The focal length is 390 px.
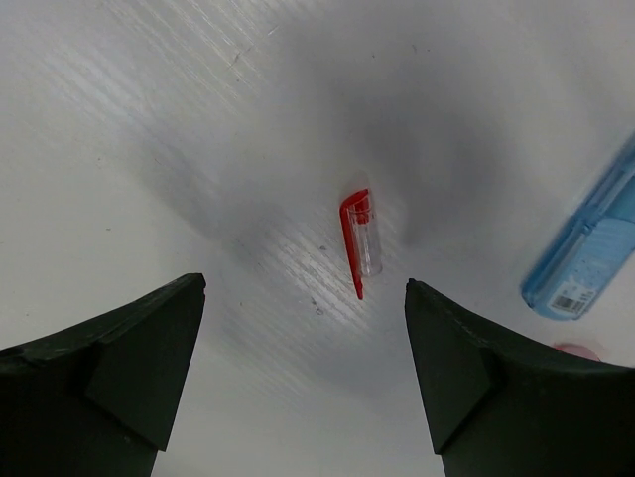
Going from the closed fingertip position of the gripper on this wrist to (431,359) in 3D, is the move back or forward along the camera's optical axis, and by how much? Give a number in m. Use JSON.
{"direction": "back", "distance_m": 0.037}

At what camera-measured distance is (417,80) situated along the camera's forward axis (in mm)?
131

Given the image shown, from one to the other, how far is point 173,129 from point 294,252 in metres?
0.067

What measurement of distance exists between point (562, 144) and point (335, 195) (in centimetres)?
8.4

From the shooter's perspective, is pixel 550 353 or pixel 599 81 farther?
pixel 599 81

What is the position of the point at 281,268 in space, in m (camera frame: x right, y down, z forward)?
(-0.016, 0.011, 0.169)

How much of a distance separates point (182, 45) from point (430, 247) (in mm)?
119

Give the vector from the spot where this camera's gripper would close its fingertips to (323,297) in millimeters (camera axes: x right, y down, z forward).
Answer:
(9, 8, 27)

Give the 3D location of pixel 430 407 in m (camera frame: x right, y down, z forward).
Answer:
(0.033, 0.049, 0.114)

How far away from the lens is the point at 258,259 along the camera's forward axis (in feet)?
0.548

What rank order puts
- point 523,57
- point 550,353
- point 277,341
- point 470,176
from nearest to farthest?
point 550,353, point 523,57, point 470,176, point 277,341

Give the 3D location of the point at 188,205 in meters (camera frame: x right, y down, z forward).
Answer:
(-0.052, -0.015, 0.155)

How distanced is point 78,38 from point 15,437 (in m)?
0.122

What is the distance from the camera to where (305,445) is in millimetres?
230

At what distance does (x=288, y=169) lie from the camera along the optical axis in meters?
0.147

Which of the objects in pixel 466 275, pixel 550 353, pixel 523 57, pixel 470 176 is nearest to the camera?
pixel 550 353

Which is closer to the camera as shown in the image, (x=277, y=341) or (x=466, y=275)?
(x=466, y=275)

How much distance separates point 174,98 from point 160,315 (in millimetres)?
75

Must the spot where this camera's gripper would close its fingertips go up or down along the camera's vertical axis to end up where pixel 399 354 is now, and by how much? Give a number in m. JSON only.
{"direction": "down", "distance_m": 0.038}

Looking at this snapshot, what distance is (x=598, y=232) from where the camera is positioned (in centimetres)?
14.4

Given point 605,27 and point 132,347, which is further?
point 605,27

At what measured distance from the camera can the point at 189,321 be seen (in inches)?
5.30

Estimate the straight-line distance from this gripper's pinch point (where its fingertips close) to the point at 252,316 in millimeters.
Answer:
45

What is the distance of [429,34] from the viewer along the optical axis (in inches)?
4.87

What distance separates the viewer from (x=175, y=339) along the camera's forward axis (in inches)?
4.81

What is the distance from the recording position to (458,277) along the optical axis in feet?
0.553

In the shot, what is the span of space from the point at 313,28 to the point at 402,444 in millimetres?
219
